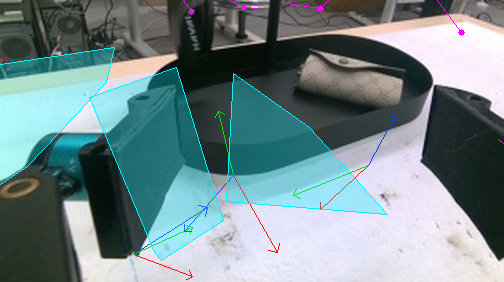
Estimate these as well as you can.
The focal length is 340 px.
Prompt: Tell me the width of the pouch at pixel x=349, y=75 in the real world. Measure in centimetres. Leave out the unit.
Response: 4.3

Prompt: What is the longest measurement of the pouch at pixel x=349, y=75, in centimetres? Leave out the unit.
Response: 10.2

